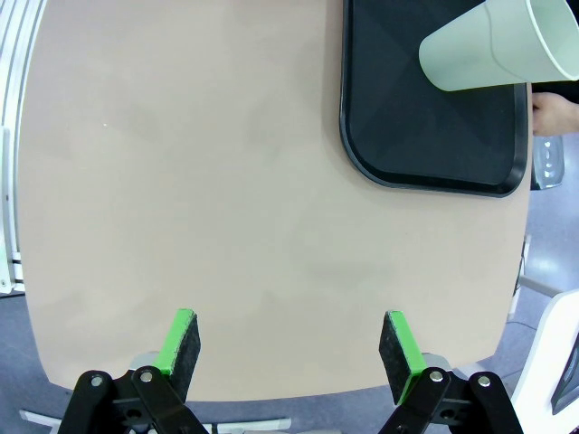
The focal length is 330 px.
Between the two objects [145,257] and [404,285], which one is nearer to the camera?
[145,257]

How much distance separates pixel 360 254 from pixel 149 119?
23.9cm

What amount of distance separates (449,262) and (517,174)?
0.151 metres

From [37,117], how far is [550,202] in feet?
7.230

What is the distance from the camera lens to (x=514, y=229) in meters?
0.371

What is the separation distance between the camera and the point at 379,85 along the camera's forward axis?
0.967ft

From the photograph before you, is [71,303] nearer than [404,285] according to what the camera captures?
Yes

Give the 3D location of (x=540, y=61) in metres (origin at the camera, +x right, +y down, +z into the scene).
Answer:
(0.180, -0.118, 0.164)

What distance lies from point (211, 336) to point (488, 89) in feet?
1.392

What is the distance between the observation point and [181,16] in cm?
24.9

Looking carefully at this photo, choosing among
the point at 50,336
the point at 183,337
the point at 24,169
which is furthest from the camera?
the point at 50,336

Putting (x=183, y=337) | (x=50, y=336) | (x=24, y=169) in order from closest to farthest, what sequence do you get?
(x=183, y=337), (x=24, y=169), (x=50, y=336)

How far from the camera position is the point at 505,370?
1651mm

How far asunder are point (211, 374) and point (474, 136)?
395mm

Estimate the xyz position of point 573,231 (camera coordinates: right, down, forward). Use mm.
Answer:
(1925, 44, 1636)

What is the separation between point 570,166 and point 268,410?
7.501ft

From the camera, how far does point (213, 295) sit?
30.1cm

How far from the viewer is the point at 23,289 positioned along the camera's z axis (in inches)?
14.13

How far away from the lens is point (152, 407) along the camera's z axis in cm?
7.3

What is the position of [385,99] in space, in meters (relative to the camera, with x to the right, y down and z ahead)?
(0.093, -0.124, 0.298)

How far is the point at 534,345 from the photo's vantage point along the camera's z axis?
0.465m

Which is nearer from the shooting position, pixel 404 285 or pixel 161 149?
pixel 161 149

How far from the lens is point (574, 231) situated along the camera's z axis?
1643 mm
